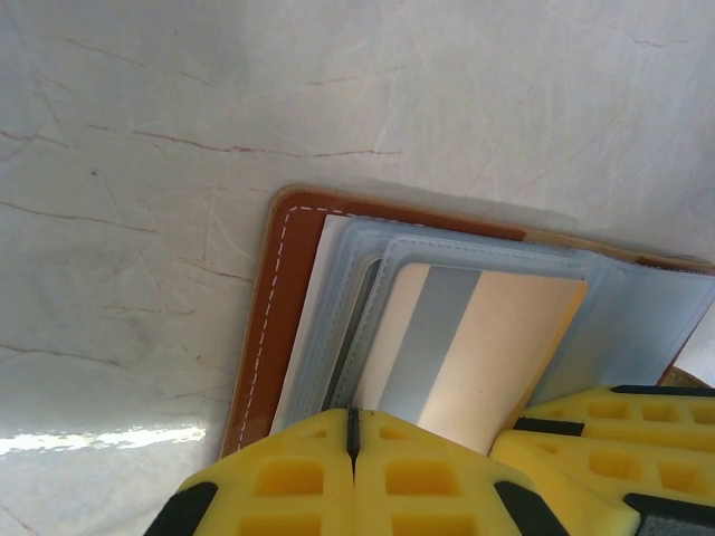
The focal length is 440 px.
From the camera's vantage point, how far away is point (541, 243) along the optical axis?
0.105m

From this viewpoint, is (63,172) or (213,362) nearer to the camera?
(63,172)

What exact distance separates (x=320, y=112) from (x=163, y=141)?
0.97 inches

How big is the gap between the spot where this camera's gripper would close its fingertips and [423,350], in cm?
2.3

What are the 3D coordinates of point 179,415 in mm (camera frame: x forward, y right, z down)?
(90, -35, 30)

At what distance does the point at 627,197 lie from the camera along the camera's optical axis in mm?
113

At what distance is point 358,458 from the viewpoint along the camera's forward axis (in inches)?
2.75

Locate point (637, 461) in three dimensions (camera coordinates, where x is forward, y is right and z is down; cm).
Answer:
(9.7, 6.4, 4.3)

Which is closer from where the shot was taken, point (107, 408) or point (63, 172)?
point (63, 172)

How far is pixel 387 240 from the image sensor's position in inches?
3.16

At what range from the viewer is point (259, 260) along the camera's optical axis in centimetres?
8.0

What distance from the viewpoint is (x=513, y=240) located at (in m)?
0.099

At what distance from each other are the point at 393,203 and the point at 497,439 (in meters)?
0.073

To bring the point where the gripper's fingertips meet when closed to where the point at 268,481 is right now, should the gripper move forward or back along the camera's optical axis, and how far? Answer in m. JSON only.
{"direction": "back", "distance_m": 0.023}

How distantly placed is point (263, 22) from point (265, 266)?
0.125ft

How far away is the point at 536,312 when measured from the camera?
0.101m

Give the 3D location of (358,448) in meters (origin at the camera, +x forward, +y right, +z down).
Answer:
(0.073, 0.001, 0.030)

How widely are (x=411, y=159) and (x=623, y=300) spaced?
84 millimetres

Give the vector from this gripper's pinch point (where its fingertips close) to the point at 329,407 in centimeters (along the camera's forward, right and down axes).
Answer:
(0.1, -0.6, -0.6)

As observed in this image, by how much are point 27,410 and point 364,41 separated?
0.085 m

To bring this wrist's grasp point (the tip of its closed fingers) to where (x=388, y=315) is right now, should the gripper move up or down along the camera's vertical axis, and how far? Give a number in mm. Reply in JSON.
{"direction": "up", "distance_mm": 26}

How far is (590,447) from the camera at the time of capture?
10.4 centimetres

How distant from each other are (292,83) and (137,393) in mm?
64

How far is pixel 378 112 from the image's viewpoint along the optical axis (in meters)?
0.075
